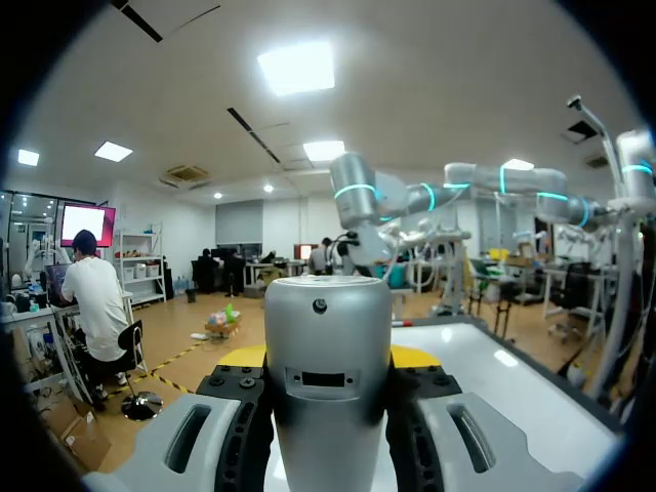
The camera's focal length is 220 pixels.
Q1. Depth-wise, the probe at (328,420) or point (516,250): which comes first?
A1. the probe at (328,420)

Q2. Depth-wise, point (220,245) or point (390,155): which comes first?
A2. point (390,155)

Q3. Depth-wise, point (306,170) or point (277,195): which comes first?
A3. point (306,170)

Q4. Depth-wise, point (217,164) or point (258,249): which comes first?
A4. point (217,164)

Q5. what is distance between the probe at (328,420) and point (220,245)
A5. 6.13 metres

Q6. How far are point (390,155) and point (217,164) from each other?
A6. 2.97 metres

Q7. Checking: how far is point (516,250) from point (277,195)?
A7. 5.72 metres

